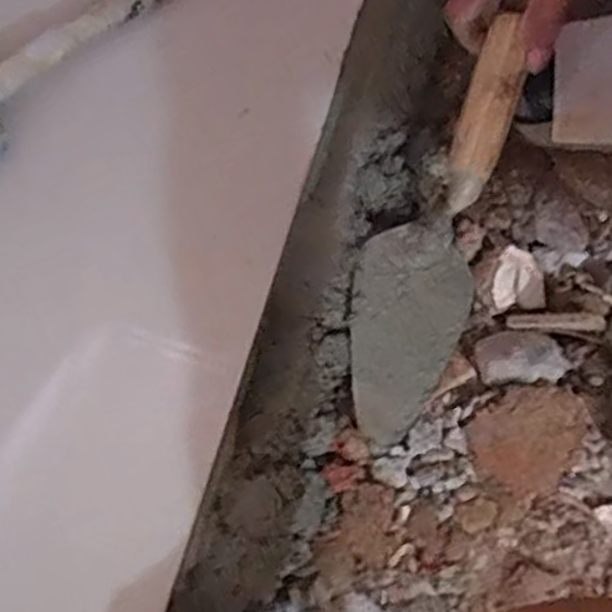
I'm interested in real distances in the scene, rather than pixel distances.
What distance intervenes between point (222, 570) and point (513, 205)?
1.105 feet

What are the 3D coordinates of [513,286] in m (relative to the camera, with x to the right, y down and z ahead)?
(0.145, -0.015, 0.536)

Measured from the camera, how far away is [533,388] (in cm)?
51.3

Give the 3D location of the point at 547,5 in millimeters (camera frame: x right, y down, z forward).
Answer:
(148, -188, 461)

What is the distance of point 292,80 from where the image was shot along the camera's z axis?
536 millimetres

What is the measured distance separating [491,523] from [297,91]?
0.337m

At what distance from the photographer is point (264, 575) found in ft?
1.462

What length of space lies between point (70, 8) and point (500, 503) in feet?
1.597

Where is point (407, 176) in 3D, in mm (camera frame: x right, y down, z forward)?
(73, -99, 545)

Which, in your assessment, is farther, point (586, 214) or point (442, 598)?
point (586, 214)

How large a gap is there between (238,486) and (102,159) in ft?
0.833

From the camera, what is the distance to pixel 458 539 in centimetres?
49.8

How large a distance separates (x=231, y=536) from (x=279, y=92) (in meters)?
0.320

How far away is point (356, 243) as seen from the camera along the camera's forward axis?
520 mm

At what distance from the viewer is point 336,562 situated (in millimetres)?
475

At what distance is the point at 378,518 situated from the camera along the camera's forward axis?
1.607 ft

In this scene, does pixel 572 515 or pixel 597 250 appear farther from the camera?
pixel 597 250

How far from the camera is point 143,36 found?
531 millimetres

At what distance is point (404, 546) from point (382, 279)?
0.181 metres

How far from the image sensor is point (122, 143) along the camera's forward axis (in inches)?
20.13

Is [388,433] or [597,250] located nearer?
[388,433]
